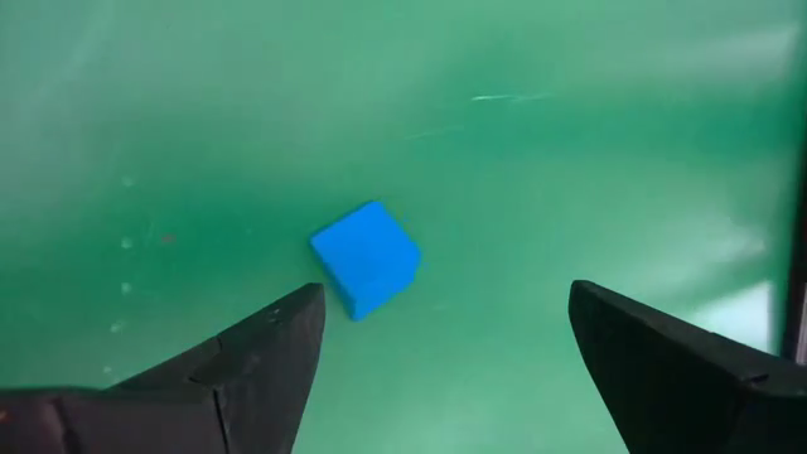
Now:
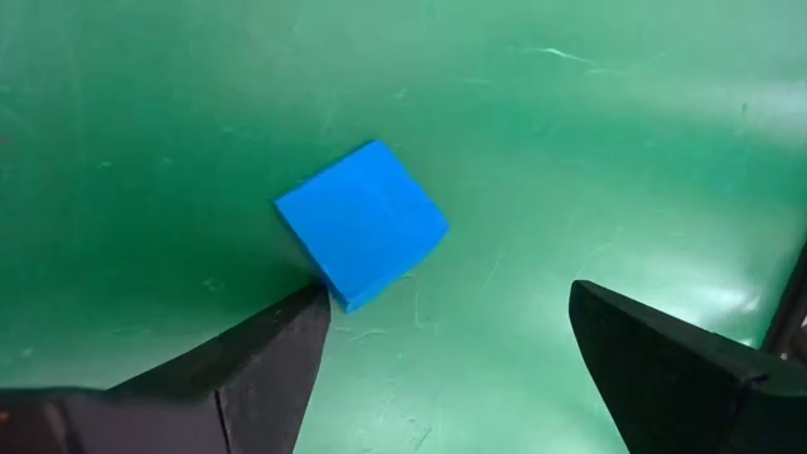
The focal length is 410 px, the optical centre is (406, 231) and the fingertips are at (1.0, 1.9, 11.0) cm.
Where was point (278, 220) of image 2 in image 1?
[311, 251]
